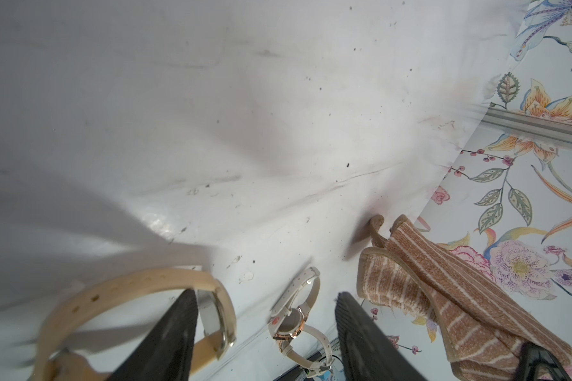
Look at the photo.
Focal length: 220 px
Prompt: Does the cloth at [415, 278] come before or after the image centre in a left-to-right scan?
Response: After

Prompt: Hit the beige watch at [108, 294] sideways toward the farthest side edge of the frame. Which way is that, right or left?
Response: Right

